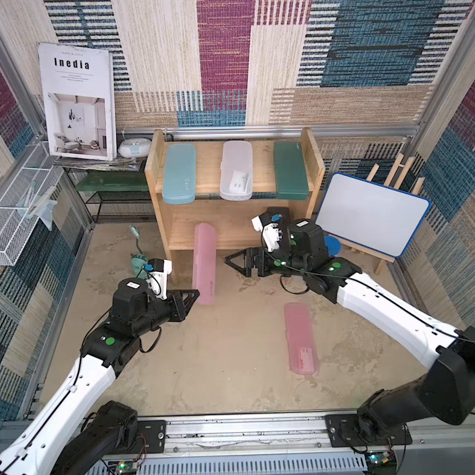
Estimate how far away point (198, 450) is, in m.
0.736
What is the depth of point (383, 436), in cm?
69.1
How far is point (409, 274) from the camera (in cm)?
107.1
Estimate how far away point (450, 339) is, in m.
0.443
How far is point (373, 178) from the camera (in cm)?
94.4
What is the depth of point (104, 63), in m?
0.761
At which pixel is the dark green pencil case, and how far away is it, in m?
(291, 183), 0.699 m
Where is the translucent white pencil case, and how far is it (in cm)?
(236, 173), 70.4 cm
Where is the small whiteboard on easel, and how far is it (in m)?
(379, 221), 0.929 m
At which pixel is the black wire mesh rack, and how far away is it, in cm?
(105, 206), 120.6 cm
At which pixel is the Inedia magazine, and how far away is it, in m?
(79, 92), 0.782 m
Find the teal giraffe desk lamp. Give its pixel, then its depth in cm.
(134, 232), 87.2 cm
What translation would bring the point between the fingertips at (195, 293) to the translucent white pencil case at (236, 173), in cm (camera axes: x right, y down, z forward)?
10.0, -28.7, -4.9
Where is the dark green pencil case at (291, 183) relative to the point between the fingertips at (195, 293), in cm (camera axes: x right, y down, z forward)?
22.8, -26.4, -5.4
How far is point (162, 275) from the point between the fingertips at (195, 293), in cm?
11.1
